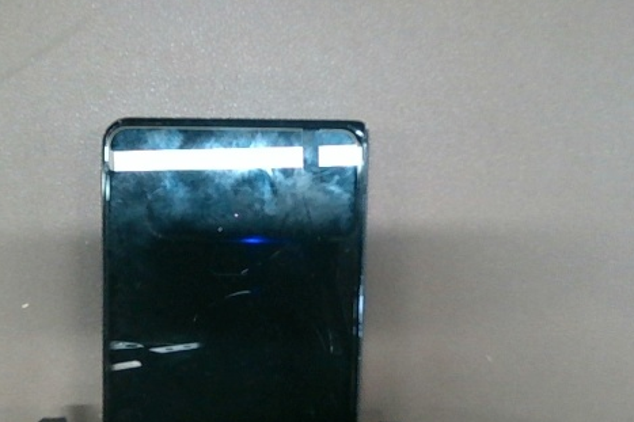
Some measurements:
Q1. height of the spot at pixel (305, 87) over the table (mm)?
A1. About 0 mm

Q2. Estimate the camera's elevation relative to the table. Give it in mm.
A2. About 149 mm

